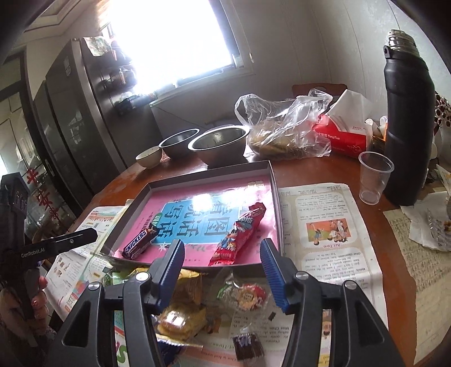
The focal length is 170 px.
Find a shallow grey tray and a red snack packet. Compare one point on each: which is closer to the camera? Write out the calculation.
Shallow grey tray: at (256, 168), depth ≈ 35.3 cm
Red snack packet: at (243, 228), depth ≈ 22.7 cm
Depths: 22.7 < 35.3
Answer: red snack packet
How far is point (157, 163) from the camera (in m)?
0.626
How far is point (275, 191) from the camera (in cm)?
27.3
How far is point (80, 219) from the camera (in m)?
0.477
